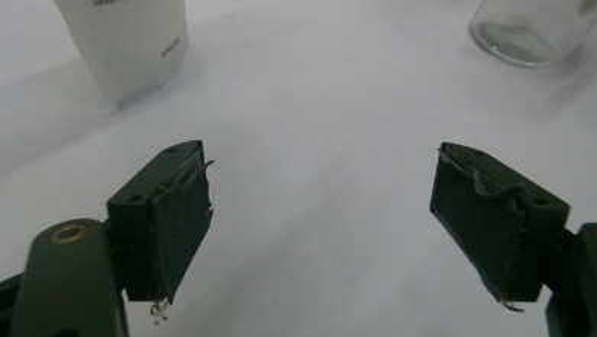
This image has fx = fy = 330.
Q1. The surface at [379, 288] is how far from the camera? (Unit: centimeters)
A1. 14.7 cm.

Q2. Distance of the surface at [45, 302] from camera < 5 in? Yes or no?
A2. Yes.

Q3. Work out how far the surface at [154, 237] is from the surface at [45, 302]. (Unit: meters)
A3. 0.024 m.

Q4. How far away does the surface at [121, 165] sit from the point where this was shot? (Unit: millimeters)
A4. 167 mm.

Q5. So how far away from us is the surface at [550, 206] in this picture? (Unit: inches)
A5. 2.7 in.

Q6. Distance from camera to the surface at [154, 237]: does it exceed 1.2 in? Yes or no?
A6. Yes.

